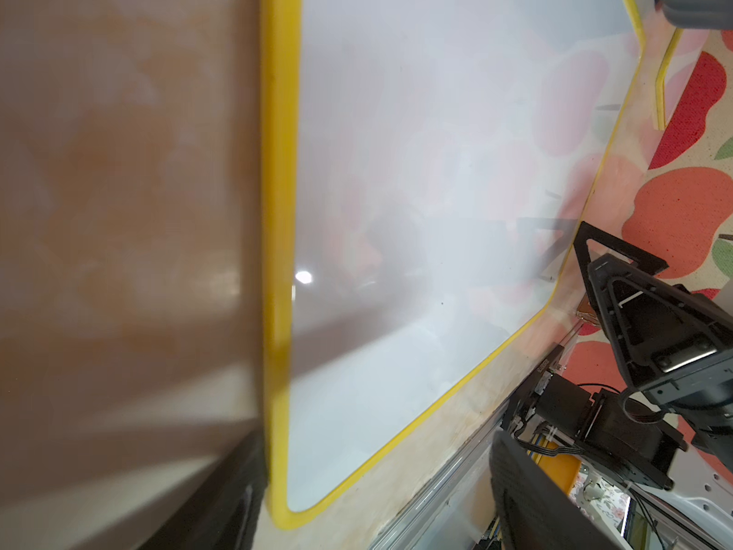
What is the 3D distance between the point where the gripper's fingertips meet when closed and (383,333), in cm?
3.6

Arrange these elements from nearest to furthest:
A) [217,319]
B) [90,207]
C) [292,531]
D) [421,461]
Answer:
[90,207]
[217,319]
[292,531]
[421,461]

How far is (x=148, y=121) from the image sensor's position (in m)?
0.051

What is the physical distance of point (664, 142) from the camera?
520mm

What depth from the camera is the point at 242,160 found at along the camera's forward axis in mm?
62

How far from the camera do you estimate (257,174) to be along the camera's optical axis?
6.4 cm

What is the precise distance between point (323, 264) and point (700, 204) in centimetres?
72.5

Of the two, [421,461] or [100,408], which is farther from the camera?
[421,461]

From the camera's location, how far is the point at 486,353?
22.6 centimetres

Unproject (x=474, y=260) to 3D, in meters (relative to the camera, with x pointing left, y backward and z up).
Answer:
(-0.051, -0.142, 0.007)

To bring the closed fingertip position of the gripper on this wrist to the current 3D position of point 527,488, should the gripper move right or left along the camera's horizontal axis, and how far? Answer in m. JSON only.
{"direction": "right", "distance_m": 0.033}

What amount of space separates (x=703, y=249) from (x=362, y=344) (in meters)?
0.707

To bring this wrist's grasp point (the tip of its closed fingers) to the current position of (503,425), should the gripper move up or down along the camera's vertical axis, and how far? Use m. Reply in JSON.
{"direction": "down", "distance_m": 0.128}

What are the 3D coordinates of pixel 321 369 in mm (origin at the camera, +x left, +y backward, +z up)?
(15, -104, -29)

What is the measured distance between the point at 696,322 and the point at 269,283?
24.9cm

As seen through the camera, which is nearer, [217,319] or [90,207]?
[90,207]

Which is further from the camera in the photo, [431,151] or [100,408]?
[431,151]

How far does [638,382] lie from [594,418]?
24.1cm

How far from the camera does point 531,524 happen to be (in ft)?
0.233

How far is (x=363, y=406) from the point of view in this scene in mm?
129

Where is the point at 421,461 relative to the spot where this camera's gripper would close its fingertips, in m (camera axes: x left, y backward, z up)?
(-0.034, -0.117, -0.072)

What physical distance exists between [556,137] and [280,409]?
17.6cm

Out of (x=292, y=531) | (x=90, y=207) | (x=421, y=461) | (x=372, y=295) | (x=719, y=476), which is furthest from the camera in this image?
(x=719, y=476)

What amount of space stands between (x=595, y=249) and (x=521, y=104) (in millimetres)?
226

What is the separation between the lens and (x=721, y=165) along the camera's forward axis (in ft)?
1.556

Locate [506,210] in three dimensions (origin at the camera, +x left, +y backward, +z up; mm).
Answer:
(-67, -144, 29)

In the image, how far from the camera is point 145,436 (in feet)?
0.241
